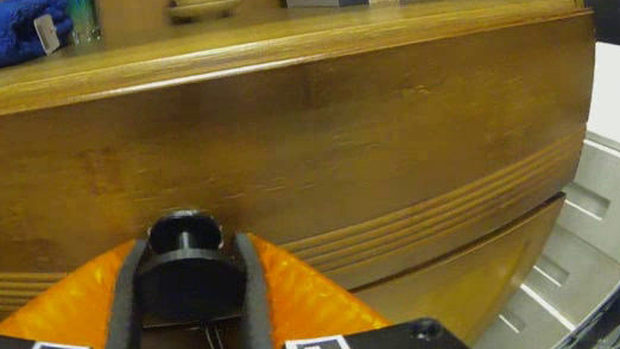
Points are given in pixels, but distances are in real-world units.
distance from the spot at pixel x=185, y=18 to the spot at pixel x=407, y=45 - 37.0 centimetres
Distance (the spot at pixel x=213, y=18, the spot at pixel x=487, y=36) - 35.0 centimetres
depth of the spot at pixel x=18, y=62 - 22.1 centimetres
